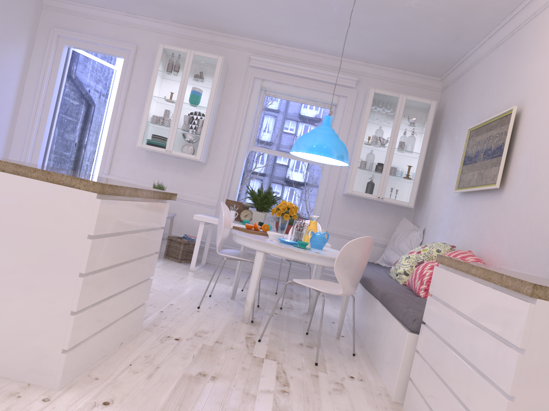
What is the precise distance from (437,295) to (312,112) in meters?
4.24

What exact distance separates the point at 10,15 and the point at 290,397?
570 centimetres

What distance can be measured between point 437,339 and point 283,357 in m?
1.02

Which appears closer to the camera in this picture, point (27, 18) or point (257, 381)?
point (257, 381)

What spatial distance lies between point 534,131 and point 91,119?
592 cm

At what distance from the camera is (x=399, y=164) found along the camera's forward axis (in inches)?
223

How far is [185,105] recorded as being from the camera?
5788 millimetres

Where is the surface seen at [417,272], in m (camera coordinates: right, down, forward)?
(1.07, 0.50, 3.56)

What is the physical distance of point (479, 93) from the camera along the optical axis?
182 inches

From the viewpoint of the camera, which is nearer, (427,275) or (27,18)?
(427,275)

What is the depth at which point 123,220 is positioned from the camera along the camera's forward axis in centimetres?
218

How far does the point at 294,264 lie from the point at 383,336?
3.02 meters

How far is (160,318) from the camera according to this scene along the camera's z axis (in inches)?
125

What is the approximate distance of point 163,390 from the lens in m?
2.09

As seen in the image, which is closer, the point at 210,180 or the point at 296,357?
the point at 296,357

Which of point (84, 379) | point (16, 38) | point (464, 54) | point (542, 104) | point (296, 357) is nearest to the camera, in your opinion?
point (84, 379)

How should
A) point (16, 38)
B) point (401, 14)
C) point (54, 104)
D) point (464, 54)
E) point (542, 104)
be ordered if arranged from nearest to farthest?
point (542, 104) → point (401, 14) → point (464, 54) → point (16, 38) → point (54, 104)

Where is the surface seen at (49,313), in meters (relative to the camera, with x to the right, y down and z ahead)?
(-0.89, 0.43, 1.89)

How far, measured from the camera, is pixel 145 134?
5807 millimetres

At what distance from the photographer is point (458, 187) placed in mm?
4398

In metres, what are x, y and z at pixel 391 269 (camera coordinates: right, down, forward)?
(1.09, 0.61, 4.46)

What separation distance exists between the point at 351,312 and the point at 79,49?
4.97 metres

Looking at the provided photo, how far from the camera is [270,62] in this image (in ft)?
19.8
